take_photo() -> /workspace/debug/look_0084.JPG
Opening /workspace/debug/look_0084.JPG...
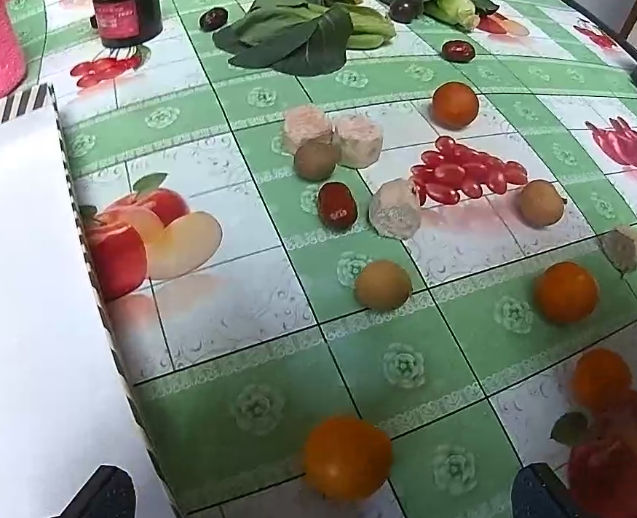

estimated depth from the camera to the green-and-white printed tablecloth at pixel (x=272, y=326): 19.9 cm
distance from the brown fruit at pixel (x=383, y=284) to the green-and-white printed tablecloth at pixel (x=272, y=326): 5.3 cm
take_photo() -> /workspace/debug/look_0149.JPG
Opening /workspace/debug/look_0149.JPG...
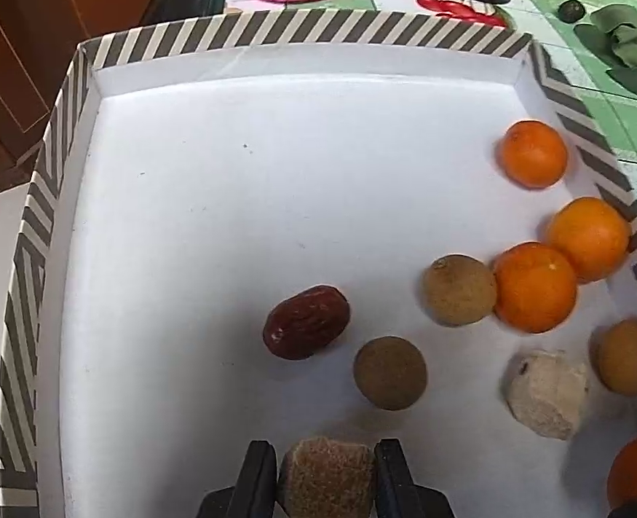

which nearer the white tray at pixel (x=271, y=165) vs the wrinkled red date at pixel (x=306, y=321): The wrinkled red date
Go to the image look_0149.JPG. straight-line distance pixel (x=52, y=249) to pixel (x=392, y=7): 25.4 cm
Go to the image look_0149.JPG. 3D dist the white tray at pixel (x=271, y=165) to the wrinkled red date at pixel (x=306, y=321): 7.6 cm
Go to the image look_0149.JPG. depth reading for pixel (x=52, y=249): 13.9 cm
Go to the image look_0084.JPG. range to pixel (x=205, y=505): 15.3 cm
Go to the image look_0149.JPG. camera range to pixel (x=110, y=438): 12.4 cm
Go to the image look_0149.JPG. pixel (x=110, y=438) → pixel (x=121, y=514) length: 2.5 cm
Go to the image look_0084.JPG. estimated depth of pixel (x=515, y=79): 34.6 cm
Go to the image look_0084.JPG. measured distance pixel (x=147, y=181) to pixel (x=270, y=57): 13.8 cm
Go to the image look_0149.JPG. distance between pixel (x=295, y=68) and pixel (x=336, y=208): 8.3 cm
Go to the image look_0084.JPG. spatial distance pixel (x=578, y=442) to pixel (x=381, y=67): 29.0 cm
